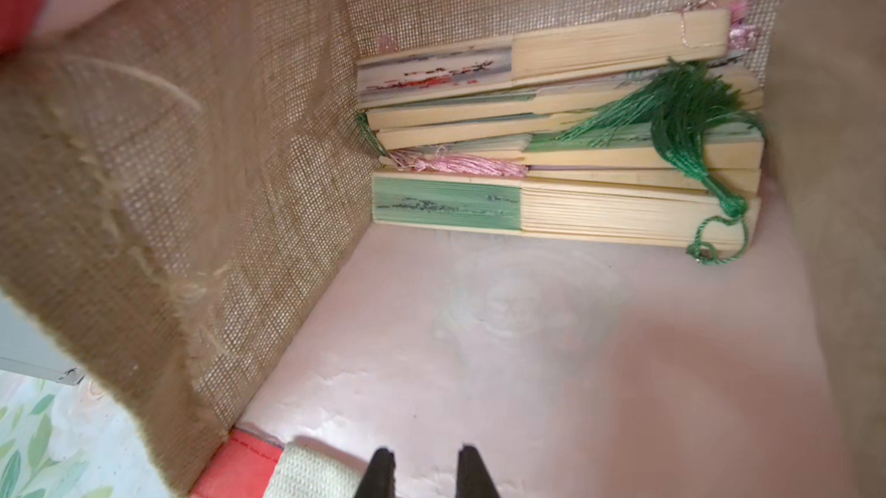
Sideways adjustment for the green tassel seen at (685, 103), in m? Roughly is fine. right 0.12
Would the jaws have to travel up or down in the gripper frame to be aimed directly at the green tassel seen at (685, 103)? up
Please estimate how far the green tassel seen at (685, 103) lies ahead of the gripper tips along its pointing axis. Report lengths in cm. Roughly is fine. 13
